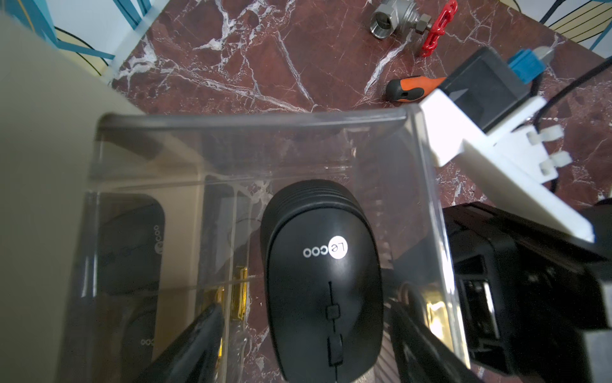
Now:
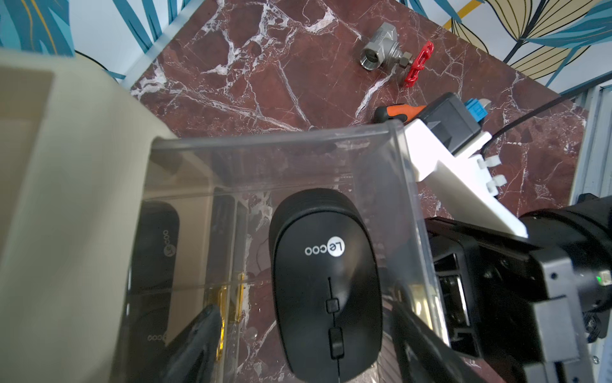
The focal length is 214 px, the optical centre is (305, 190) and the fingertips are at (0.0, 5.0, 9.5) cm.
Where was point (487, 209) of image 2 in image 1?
[532, 201]
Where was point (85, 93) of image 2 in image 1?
out of view
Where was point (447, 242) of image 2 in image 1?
[474, 240]
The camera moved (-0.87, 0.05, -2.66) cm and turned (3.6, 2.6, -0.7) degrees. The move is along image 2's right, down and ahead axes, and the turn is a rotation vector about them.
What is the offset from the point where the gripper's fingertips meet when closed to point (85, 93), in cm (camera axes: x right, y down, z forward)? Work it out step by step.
In image 1: out of view, so can't triangulate
Depth by eye ~ 7.8 cm
Right of the camera ~ -8.0 cm
Down from the camera ~ -3.3 cm
From the fingertips = (right, down, depth) - fingertips = (-8.0, -3.3, 7.8) - (0.0, 5.0, 9.5) = (-8.0, -8.3, -1.7) cm
Between the fingers? no
